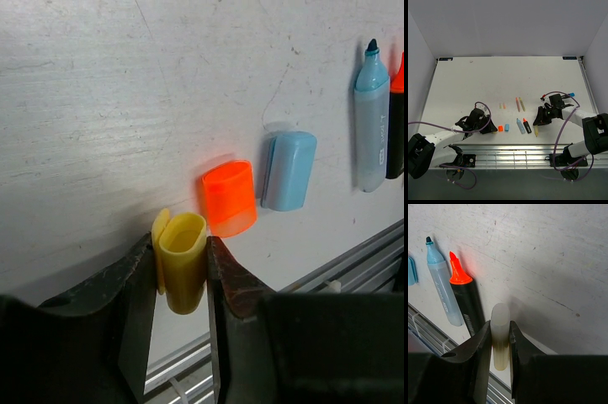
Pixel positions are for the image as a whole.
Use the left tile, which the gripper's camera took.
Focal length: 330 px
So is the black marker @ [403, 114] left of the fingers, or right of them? Should be right.
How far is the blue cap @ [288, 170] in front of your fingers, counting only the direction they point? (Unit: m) Estimated 0.037 m.
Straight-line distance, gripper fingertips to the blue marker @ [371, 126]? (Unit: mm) Around 145 mm to the blue marker @ [371, 126].
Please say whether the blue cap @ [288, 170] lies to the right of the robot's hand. yes
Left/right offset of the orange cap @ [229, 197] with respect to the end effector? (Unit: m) About 0.021 m to the right, I think.
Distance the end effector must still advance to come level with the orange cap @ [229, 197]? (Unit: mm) About 18 mm along the axis.
